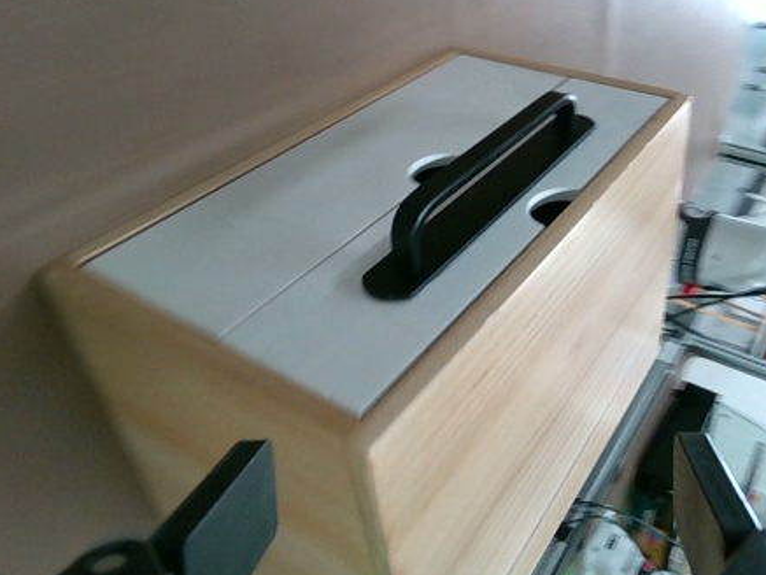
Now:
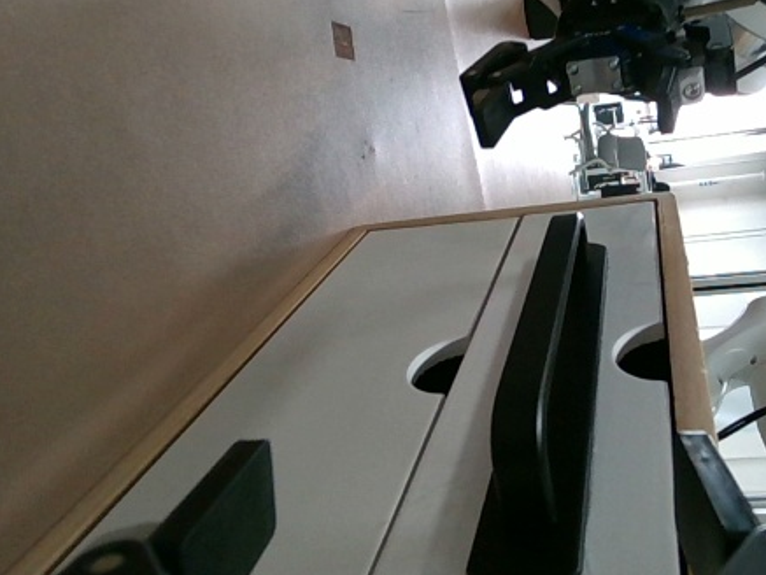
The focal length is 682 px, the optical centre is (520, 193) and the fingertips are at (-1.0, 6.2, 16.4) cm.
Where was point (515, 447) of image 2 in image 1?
[403, 227]
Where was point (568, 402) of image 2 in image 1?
[474, 215]
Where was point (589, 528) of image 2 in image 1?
[432, 282]
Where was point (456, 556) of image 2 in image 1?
[363, 268]
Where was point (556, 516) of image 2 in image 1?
[418, 270]
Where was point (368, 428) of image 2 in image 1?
[369, 190]
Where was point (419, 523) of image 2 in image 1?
[360, 247]
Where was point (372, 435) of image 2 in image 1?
[368, 195]
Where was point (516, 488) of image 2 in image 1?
[397, 246]
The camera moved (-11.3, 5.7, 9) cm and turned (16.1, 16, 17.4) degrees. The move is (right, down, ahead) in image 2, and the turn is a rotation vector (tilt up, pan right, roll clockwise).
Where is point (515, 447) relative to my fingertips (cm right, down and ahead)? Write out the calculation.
Same point in image 1: (403, 227)
Lens distortion: small
Without the rotation = (403, 227) rotated by (-16.1, -16, -17.4) degrees = (229, 511)
Shift in x = 229 − 515 = -286 px
Pixels from centre = 229 − 520 = -291 px
Depth = (focal length × move right − pixels from centre × move ahead) ÷ shift = (682 × (-11.3) − (-291) × 9) ÷ (-286) = (-7706.6 − (-2619)) ÷ (-286) = -5087.6 ÷ (-286) = 17.8 cm
Right of the camera = (x − centre x) × depth ÷ focal length = (515 − 520) × 17.8 ÷ 682 = -0.1 cm
Down from the camera = (y − centre y) × depth ÷ focal length = (447 − 193) × 17.8 ÷ 682 = 6.6 cm
Offset = (right, down, depth) − fingertips = (-0.1, 6.6, 17.8) − (-1.0, 6.2, 16.4) = (0.9, 0.4, 1.4) cm
Would closing now pinch that exact spot? maybe
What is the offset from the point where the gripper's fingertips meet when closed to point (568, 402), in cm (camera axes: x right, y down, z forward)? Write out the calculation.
Same point in image 1: (474, 215)
Lens distortion: small
Without the rotation = (474, 215) rotated by (-16.1, -16, -17.4) degrees = (309, 466)
Shift in x = 309 − 568 = -259 px
Pixels from centre = 309 − 520 = -211 px
Depth = (focal length × move right − pixels from centre × move ahead) ÷ shift = (682 × (-11.3) − (-211) × 9) ÷ (-259) = (-7706.6 − (-1899)) ÷ (-259) = -5807.6 ÷ (-259) = 22.4 cm
Right of the camera = (x − centre x) × depth ÷ focal length = (568 − 520) × 22.4 ÷ 682 = 1.6 cm
Down from the camera = (y − centre y) × depth ÷ focal length = (402 − 193) × 22.4 ÷ 682 = 6.9 cm
Offset = (right, down, depth) − fingertips = (1.6, 6.9, 22.4) − (-1.0, 6.2, 16.4) = (2.6, 0.7, 6.0) cm
Would closing now pinch that exact spot? no
